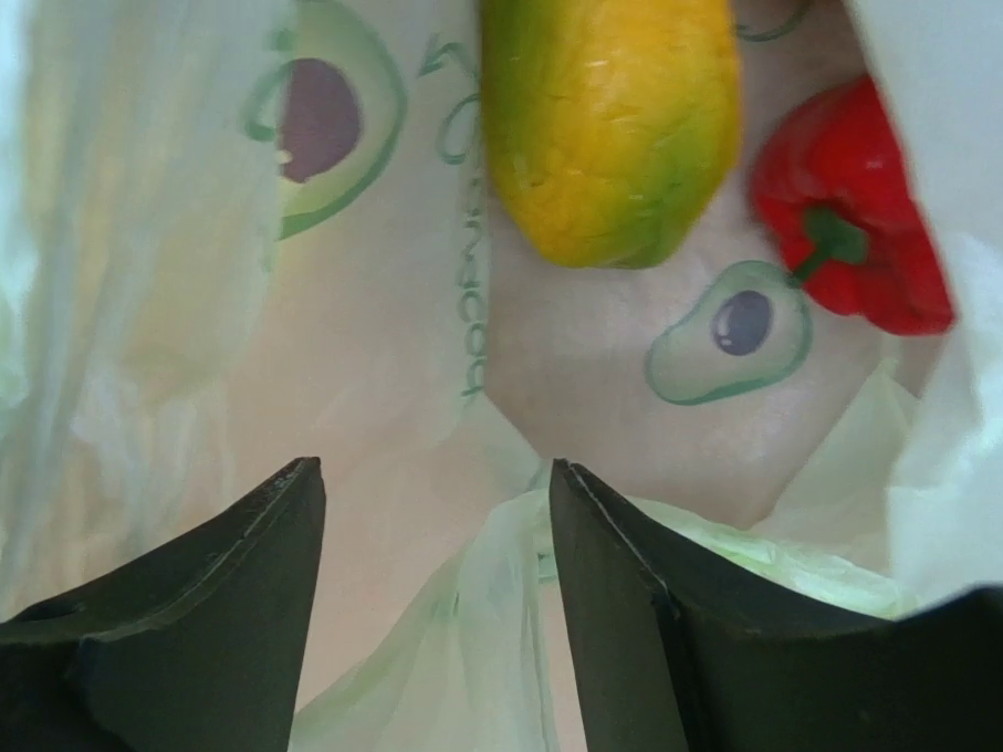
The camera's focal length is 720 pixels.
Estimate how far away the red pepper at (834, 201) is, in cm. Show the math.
Real size ~ 6.9 cm
Opposite edges: (800, 105), (879, 327)
Size in pixels = sqrt((879 - 800)**2 + (327 - 105)**2) = 236 px
Depth = focal length * real size / size in pixels = 720 * 6.9 / 236 = 21.1 cm
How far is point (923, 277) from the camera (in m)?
0.19
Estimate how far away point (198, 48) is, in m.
0.14
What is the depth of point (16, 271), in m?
0.14
